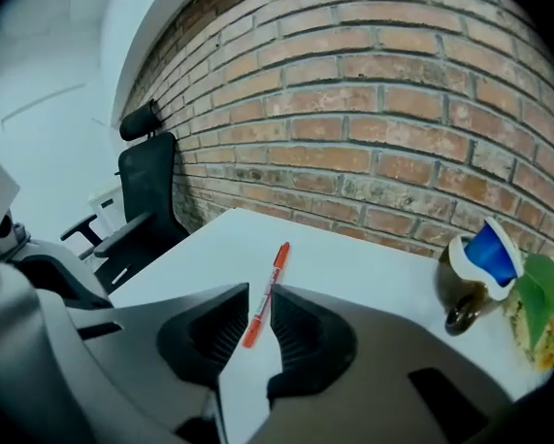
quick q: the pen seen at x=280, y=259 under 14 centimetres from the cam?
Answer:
no
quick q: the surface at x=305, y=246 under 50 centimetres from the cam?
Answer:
yes
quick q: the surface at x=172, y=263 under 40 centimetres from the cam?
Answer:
yes
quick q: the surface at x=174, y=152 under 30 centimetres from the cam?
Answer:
no
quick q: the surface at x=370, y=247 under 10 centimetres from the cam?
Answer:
no
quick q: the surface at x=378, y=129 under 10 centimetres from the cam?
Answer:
no
